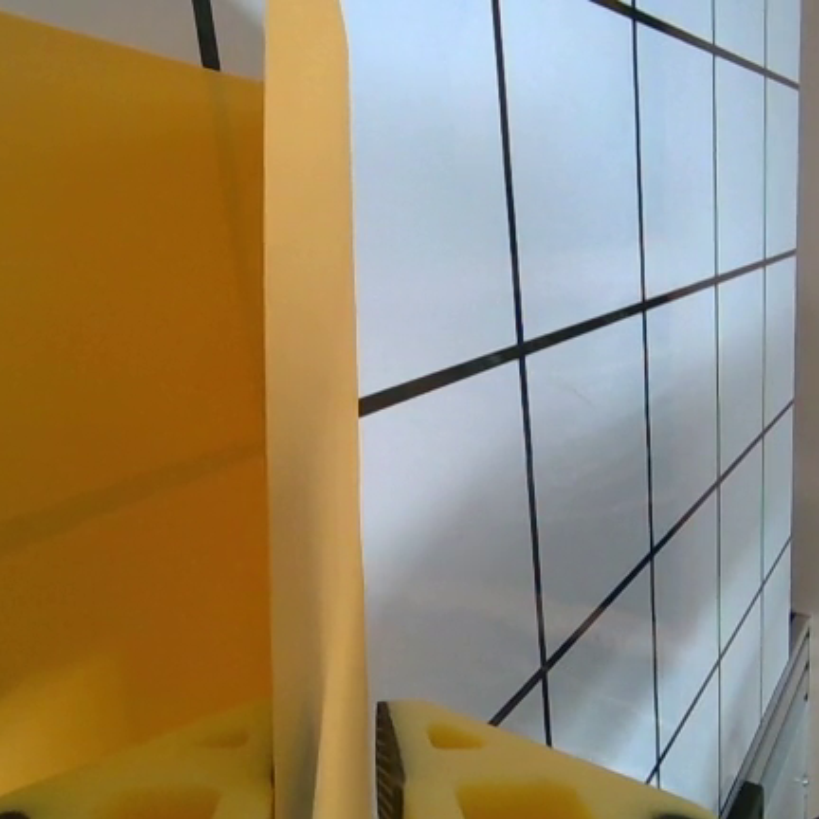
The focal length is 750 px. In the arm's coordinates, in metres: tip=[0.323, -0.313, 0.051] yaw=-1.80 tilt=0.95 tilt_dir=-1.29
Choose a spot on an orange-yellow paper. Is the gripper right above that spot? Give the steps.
Orange-yellow paper: at (2, 209)
Where the gripper would land: (143, 664)
Gap right in the picture ≈ -0.022 m
Gap up in the picture ≈ 0.067 m
Picture right, in the arm's axes = (cos(yaw), sin(yaw)) = (cos(-1.80), sin(-1.80)) = (-0.227, -0.974)
Picture up, in the arm's axes = (-sin(yaw), cos(yaw)) = (0.974, -0.227)
Move = gap right × picture right + gap up × picture up = -0.022 × (-0.227, -0.974) + 0.067 × (0.974, -0.227) = (0.070, 0.006) m
New position = tip + move = (0.323, -0.313) + (0.070, 0.006) = (0.393, -0.307) m
Distance to move = √(0.070² + 0.006²) = 0.070 m
Lined up (within 0.02 m)? 0.070 ≥ 0.02, so no
